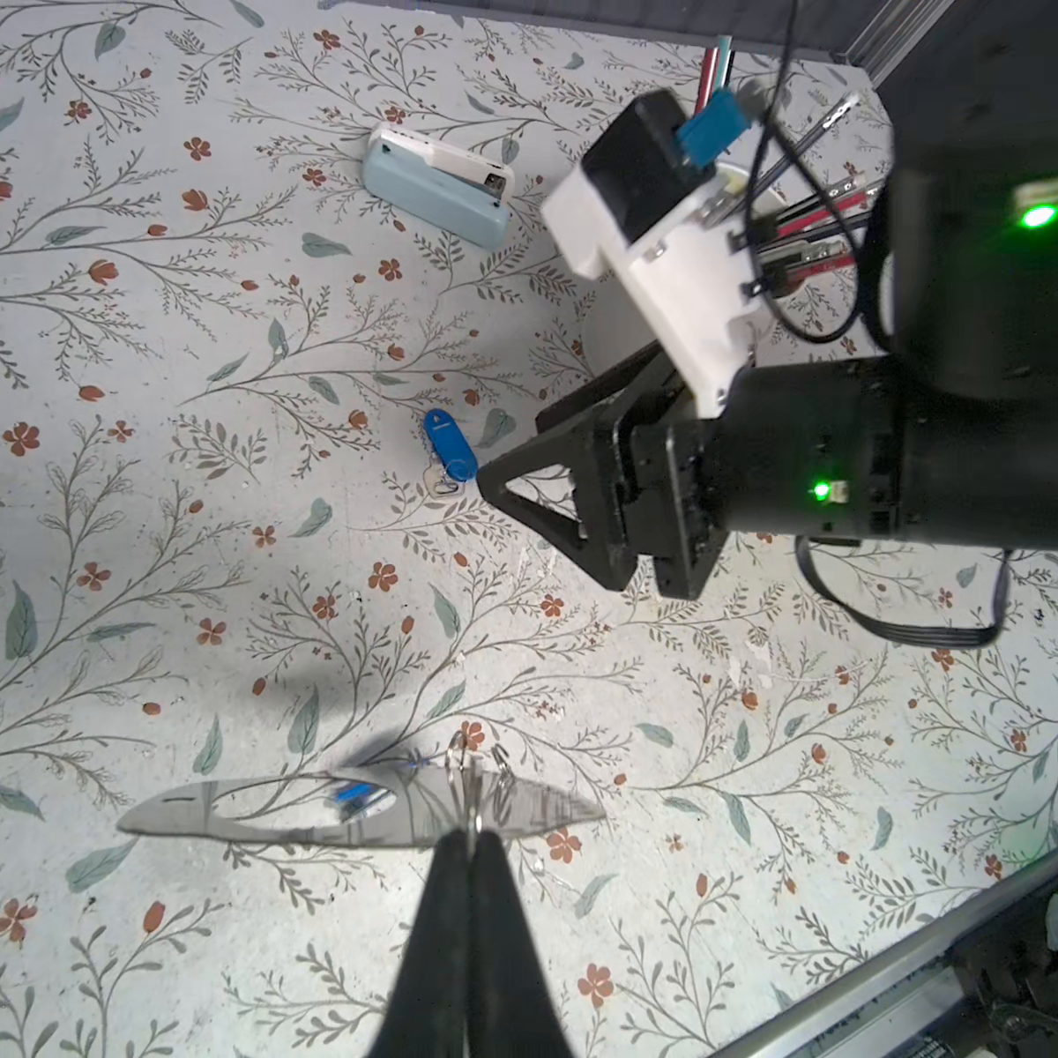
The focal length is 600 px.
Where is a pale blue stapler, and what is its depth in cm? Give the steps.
Position in the image: (435, 197)
Opposite edges: (367, 148), (511, 214)
Span in pixels = √((511 - 367)² + (214 - 148)²) = 158 px
Actual span ≈ 10.4 cm
Distance = focal length × actual span / span in pixels = 600 × 10.4 / 158 = 39.5 cm
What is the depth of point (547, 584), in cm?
36.8
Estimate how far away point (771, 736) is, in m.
0.380
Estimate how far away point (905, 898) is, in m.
0.372
